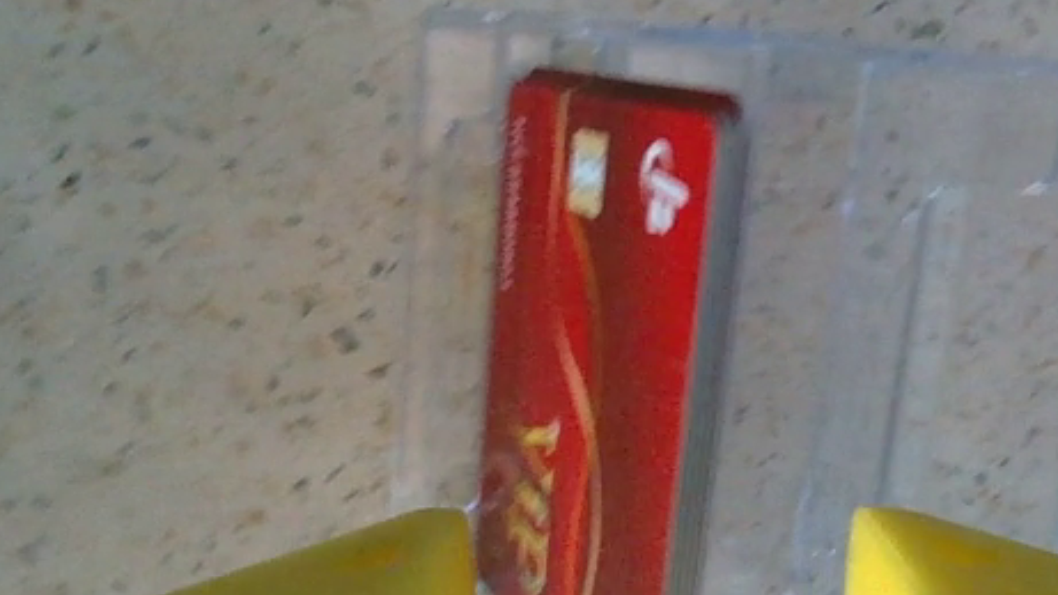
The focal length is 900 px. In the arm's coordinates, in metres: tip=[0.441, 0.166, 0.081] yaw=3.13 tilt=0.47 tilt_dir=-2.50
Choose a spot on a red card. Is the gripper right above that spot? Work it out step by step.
Red card: pixel (609, 393)
Spot straight below the gripper: (568, 433)
Error right in the image ~ 0.005 m
Error up in the image ~ 0.007 m
Image right, in the arm's axes = (cos(yaw), sin(yaw)) = (cos(3.13), sin(3.13)) = (-1.000, 0.012)
Image up, in the arm's axes = (-sin(yaw), cos(yaw)) = (-0.012, -1.000)
Move = error right * image right + error up * image up = 0.005 * (-1.000, 0.012) + 0.007 * (-0.012, -1.000) = (-0.005, -0.007) m
Target = tip + move = (0.441, 0.166) + (-0.005, -0.007) = (0.436, 0.159) m
Distance to move = sqrt((-0.005)**2 + (-0.007)**2) = 0.009 m
Lined up (within 0.02 m)? 0.009 < 0.02, so yes
